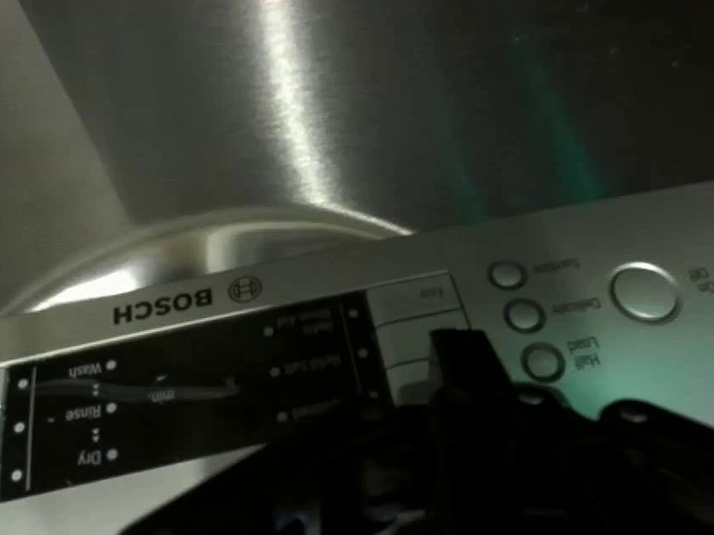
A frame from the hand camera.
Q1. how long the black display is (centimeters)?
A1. I make the black display about 11.9 centimetres.

